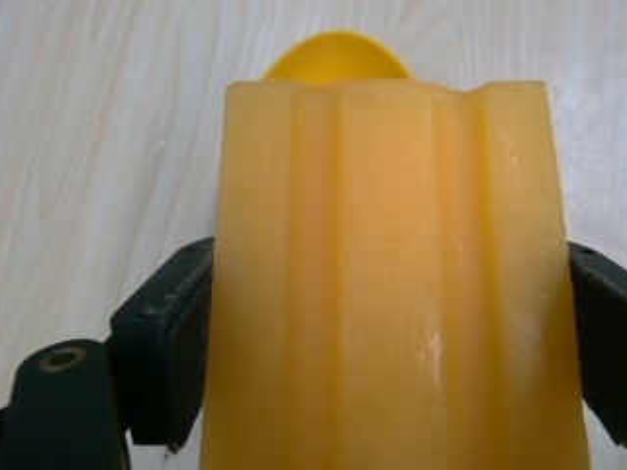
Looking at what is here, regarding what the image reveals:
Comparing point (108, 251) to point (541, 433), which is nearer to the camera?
point (541, 433)

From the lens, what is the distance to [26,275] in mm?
219

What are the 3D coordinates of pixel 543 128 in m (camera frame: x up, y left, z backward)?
(0.021, -0.045, -0.080)

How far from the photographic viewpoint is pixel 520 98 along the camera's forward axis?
3.20 inches

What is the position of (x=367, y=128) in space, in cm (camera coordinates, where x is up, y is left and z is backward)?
(2.0, -1.0, -8.1)

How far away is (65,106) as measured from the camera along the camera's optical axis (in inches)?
9.21

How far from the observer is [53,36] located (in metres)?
0.24

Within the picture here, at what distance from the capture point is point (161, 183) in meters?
0.22

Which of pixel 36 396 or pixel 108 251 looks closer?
pixel 36 396

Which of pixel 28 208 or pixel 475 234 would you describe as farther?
pixel 28 208

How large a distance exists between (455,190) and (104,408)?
0.216 feet

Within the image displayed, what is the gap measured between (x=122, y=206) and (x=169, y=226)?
0.03 metres

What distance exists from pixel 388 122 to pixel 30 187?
21.6 cm

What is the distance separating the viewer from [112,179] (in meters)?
0.22

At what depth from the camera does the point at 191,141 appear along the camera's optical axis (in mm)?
220

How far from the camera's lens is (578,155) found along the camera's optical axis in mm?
192

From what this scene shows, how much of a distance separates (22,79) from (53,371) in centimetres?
23.7
